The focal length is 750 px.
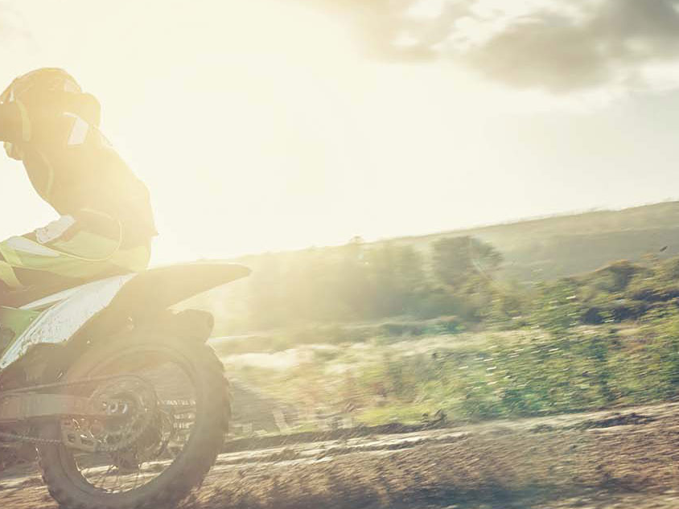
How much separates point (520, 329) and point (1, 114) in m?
6.73

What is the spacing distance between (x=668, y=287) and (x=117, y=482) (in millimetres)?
12117

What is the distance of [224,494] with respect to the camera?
12.1ft

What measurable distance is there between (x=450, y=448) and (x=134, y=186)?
2248 mm

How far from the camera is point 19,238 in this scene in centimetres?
402

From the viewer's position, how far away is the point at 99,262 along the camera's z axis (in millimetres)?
3963

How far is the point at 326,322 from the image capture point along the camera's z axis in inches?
1131

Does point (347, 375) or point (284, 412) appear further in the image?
point (347, 375)

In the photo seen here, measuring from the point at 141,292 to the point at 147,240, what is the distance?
583 mm

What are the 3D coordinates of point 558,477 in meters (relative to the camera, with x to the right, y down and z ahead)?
(0.93, 0.94, 3.09)

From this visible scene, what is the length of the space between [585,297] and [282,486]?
26.3 feet

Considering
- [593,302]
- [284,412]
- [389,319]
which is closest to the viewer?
[284,412]

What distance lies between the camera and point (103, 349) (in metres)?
3.68

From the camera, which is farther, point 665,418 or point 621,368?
point 621,368

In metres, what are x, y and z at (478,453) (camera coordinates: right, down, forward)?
(0.72, 1.03, 3.82)

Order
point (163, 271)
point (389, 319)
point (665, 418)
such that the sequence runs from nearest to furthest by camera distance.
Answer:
point (163, 271), point (665, 418), point (389, 319)

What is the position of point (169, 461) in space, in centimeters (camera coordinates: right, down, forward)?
(-110, 134, 489)

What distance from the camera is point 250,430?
765cm

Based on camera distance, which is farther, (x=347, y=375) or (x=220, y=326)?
(x=220, y=326)

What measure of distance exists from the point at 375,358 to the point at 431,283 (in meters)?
15.8

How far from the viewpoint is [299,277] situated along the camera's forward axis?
34.1m

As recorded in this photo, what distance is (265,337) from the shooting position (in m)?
22.6

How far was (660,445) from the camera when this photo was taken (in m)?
3.45
